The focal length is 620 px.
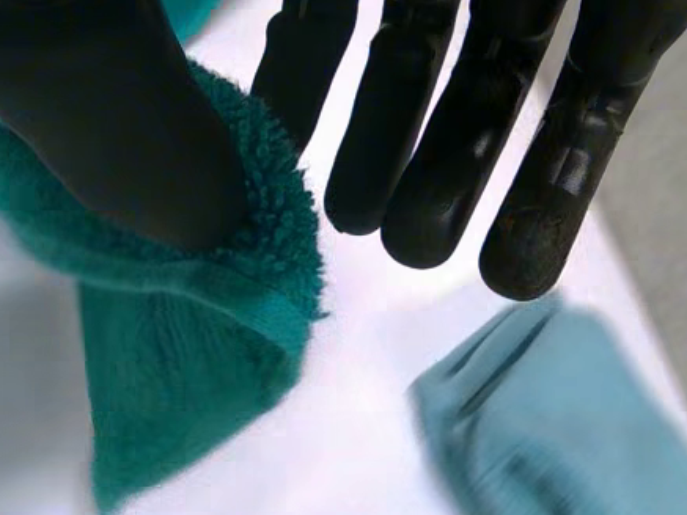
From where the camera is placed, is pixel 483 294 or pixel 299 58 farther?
pixel 483 294

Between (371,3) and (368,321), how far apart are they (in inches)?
10.86

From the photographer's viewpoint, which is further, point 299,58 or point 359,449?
point 359,449

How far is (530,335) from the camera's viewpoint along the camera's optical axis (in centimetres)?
44.4

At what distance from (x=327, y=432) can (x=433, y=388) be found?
0.250 feet

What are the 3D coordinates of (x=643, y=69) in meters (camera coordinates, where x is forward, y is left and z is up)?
(0.114, -0.054, 0.034)

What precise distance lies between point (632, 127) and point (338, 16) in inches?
23.92

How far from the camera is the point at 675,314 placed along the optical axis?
0.673 m

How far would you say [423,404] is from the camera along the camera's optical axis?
1.180 feet

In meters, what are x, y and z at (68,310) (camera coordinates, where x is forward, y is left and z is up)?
(0.247, 0.111, -0.021)

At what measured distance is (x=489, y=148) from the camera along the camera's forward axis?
0.128 meters

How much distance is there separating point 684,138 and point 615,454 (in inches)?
16.22

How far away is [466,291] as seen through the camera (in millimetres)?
446

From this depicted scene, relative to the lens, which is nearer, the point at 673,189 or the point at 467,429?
the point at 467,429

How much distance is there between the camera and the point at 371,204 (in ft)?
0.454

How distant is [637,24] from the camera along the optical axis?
106mm

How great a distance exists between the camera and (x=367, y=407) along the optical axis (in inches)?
13.29

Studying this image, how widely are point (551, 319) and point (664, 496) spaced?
13.9 centimetres

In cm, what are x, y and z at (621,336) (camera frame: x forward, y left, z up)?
(62.2, -27.9, -8.0)

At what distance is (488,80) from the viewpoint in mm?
128

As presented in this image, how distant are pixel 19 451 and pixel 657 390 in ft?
2.028

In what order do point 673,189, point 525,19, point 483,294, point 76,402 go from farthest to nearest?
point 673,189 > point 483,294 > point 76,402 > point 525,19

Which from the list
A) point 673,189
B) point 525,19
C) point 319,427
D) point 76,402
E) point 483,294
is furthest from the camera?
point 673,189
